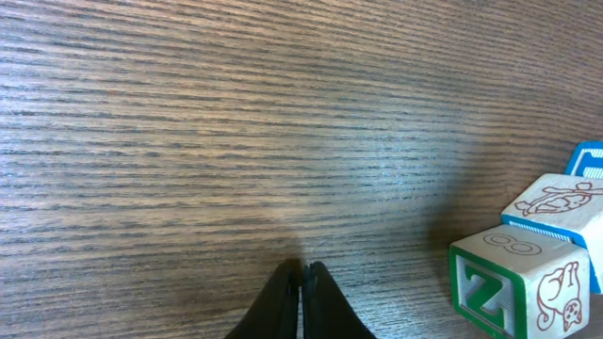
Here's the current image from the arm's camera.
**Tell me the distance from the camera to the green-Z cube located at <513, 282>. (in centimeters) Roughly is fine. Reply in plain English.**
Around 10 cm.

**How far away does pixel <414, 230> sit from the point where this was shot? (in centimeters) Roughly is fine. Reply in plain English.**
About 11 cm from the camera.

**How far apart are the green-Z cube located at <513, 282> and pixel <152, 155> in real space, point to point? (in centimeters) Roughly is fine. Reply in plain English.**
approx 11 cm

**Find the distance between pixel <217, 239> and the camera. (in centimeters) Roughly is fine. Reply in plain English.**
It's about 9 cm away.

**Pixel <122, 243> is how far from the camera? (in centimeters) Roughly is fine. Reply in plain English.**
Roughly 8 cm.

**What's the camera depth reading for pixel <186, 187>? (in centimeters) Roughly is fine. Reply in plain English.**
Roughly 9 cm from the viewpoint.

